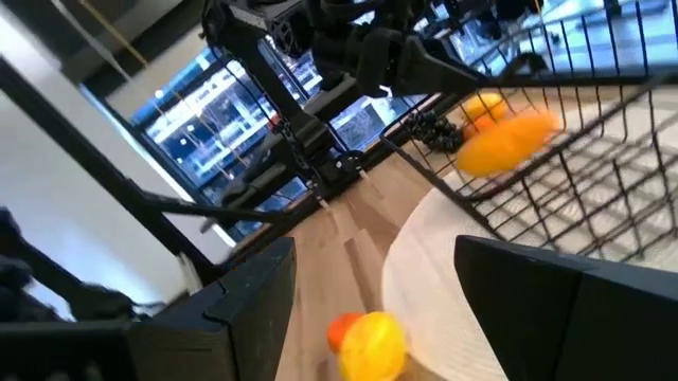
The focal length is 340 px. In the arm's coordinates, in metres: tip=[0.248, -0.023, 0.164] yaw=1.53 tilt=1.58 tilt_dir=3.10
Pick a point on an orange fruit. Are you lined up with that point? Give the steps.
Orange fruit: pixel (509, 143)
Where the gripper would land if it went straight down: below the picture
Gap right in the picture ≈ 0.125 m
Gap up in the picture ≈ 0.284 m
Picture right, in the arm's axes = (cos(yaw), sin(yaw)) = (cos(1.53), sin(1.53)) = (0.041, 0.999)
Picture up, in the arm's axes = (-sin(yaw), cos(yaw)) = (-0.999, 0.041)
Move = gap right × picture right + gap up × picture up = 0.125 × (0.041, 0.999) + 0.284 × (-0.999, 0.041) = (-0.279, 0.137) m
Target = tip + move = (0.248, -0.023) + (-0.279, 0.137) = (-0.031, 0.114) m
Length of the move = √((-0.279)² + 0.137²) = 0.311 m
Lined up (within 0.02 m)? 0.311 ≥ 0.02, so no
